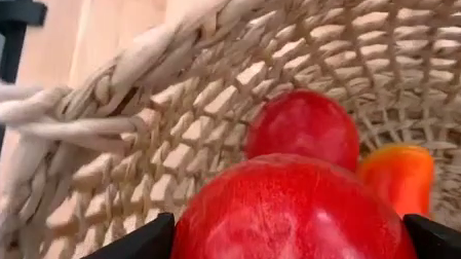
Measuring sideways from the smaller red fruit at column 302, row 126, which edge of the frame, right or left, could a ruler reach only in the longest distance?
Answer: left
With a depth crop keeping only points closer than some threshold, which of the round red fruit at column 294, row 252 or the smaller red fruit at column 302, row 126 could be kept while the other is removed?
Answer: the round red fruit
